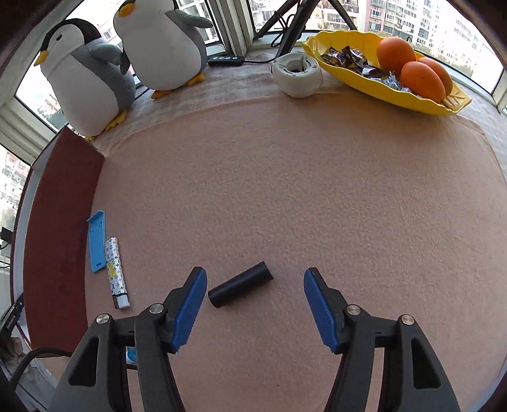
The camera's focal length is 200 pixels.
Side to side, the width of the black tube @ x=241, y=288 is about 17 mm.
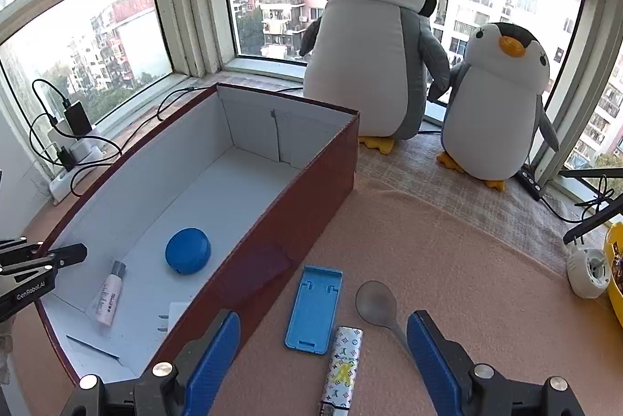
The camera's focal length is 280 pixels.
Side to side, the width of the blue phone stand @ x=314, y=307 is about 38 mm.
